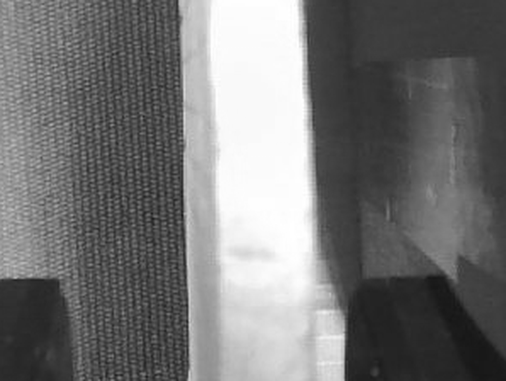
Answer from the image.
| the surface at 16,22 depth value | 257 millimeters. |
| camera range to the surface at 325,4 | 260 millimeters. |
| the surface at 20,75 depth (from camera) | 259 millimeters. |
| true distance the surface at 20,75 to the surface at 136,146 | 43 millimeters. |
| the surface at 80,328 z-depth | 270 millimeters. |
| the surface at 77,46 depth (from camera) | 260 millimeters. |
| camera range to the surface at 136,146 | 265 millimeters. |
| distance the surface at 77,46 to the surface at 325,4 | 79 millimeters. |
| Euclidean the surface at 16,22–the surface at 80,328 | 99 millimeters. |
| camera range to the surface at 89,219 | 267 millimeters. |
